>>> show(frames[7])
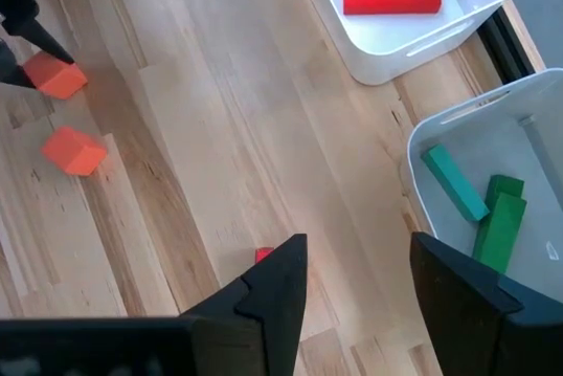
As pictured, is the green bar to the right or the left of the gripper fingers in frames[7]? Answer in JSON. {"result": "right"}
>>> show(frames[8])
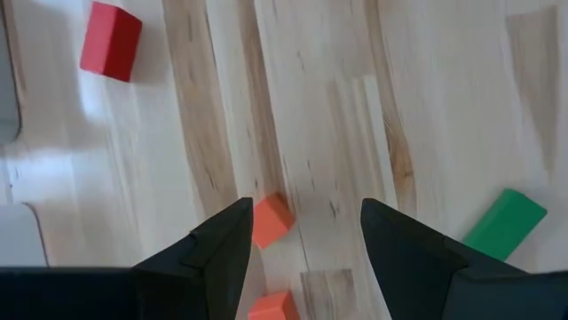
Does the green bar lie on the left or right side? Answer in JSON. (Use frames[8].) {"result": "right"}
